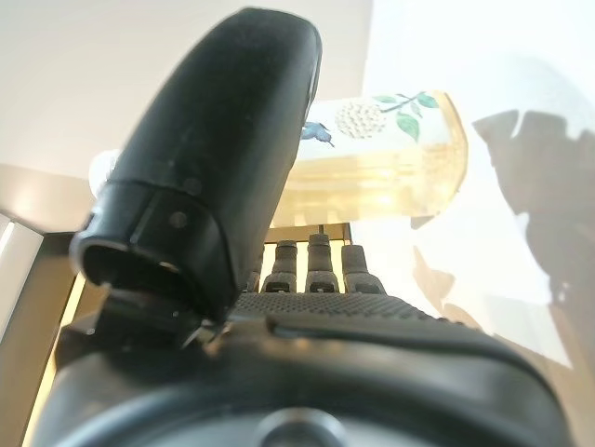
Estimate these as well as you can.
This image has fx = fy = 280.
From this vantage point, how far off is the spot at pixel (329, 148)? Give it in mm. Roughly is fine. 135 mm.
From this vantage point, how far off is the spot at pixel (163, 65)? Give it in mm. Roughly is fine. 335 mm.
